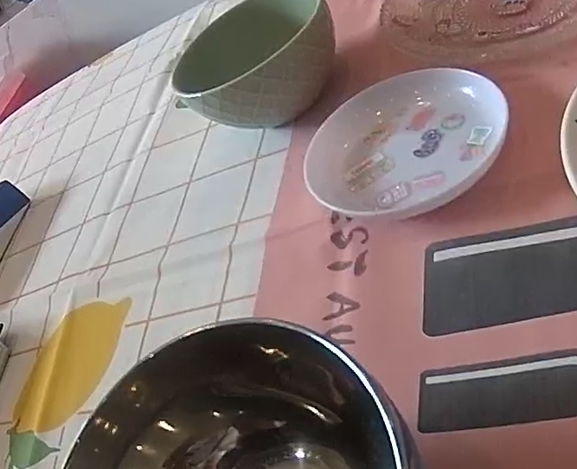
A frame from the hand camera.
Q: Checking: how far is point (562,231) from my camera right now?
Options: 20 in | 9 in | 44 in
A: 9 in
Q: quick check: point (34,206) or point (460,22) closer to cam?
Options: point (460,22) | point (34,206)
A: point (460,22)
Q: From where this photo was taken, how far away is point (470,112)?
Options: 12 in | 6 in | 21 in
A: 12 in
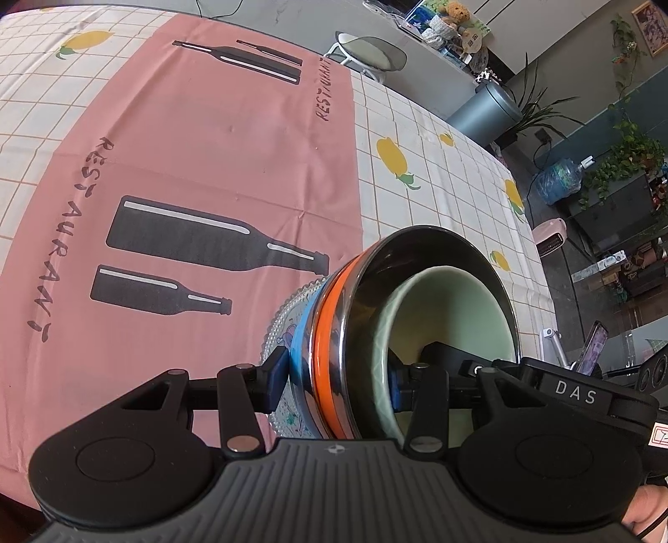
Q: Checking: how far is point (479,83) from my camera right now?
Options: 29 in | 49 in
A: 49 in
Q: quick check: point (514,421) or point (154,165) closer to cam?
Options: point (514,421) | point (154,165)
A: point (514,421)
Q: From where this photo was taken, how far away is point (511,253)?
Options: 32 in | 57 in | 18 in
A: 18 in
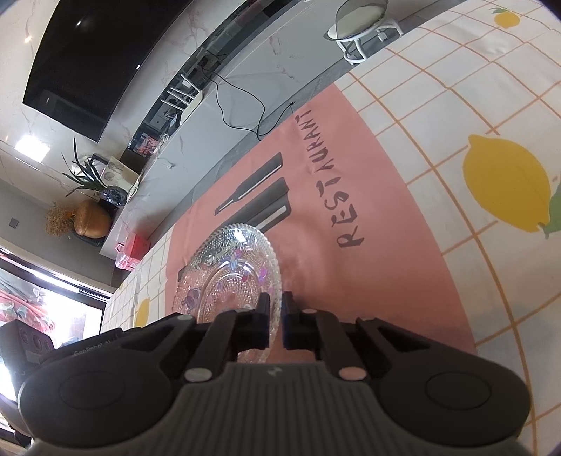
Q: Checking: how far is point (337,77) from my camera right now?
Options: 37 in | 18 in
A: 37 in
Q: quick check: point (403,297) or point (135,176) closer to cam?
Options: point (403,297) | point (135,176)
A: point (403,297)
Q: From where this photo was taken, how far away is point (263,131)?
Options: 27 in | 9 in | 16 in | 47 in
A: 47 in
